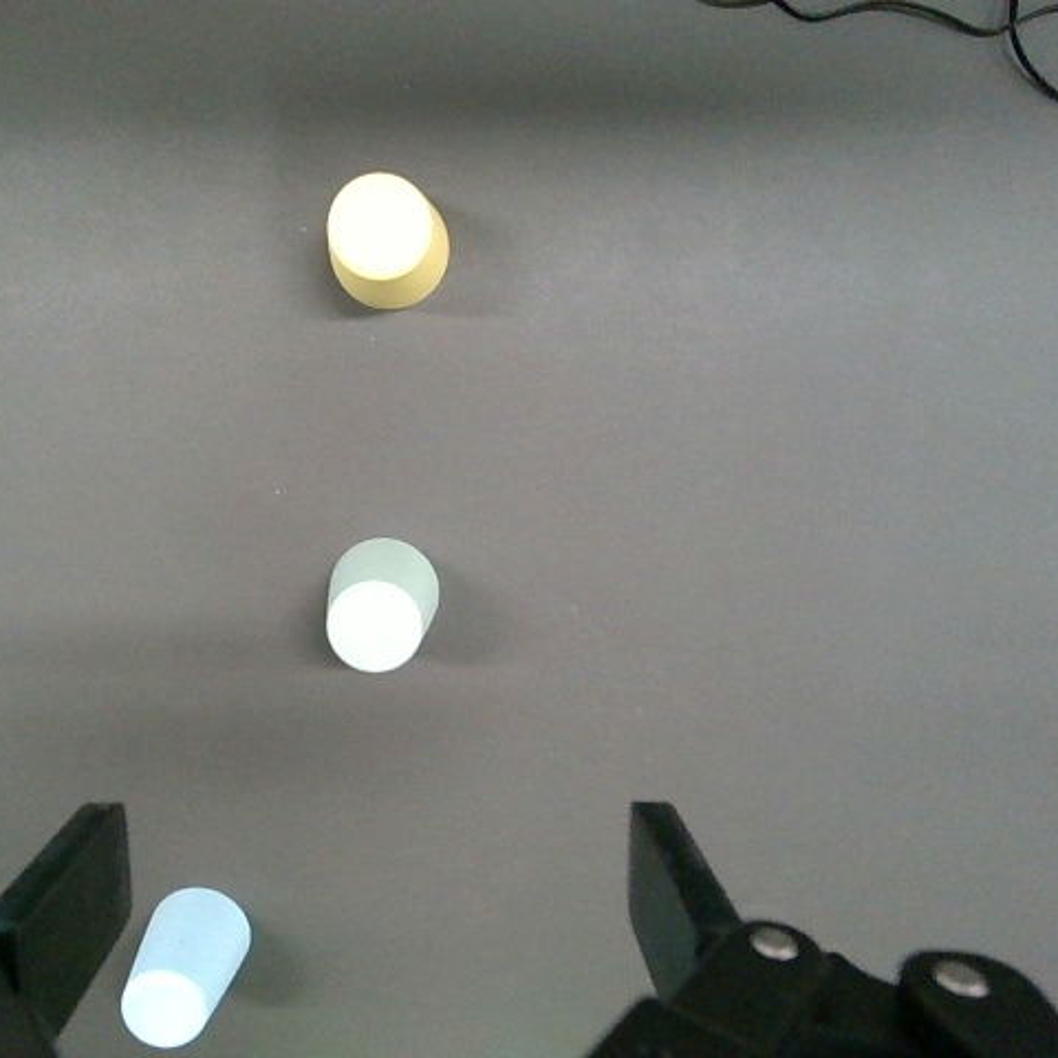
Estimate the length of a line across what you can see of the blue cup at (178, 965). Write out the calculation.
Real size ≈ 6.6 cm
Edges: (139, 946), (226, 989)
Size in the image = √((226 − 139)² + (989 − 946)²) = 97 px
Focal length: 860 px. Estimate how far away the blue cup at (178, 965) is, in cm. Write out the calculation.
Distance from the camera = focal length × real size / size in the image = 860 × 6.6 / 97 = 58.5 cm
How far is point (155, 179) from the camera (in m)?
0.54
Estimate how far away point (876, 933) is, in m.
0.61
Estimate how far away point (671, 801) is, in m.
0.60
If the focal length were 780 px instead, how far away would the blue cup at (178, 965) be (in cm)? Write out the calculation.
Distance from the camera = focal length × real size / size in the image = 780 × 6.6 / 97 = 53.1 cm
